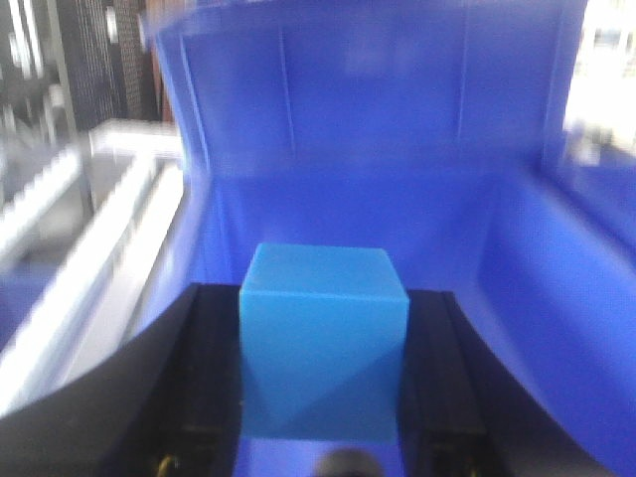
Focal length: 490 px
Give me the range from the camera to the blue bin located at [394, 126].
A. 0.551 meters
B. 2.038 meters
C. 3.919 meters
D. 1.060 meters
A
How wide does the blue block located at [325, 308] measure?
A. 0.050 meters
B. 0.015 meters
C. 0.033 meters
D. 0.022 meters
C
